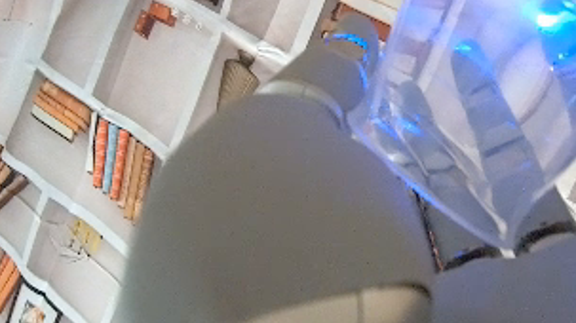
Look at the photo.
**Question:** What's the distance to the spot at pixel [160, 141] from the camera position, in metres? Just the number.
**Answer:** 0.697

**Question:** Tell me the distance from the viewpoint to the spot at pixel [303, 12]. Answer in metres. Just the number.
**Answer:** 0.553

**Question:** I want the one farther from the camera, the spot at pixel [299, 8] or the spot at pixel [130, 189].
**Answer:** spot at pixel [130, 189]

**Question:** Tell which is farther away: the spot at pixel [23, 183] or the spot at pixel [234, 2].
**Answer:** spot at pixel [23, 183]

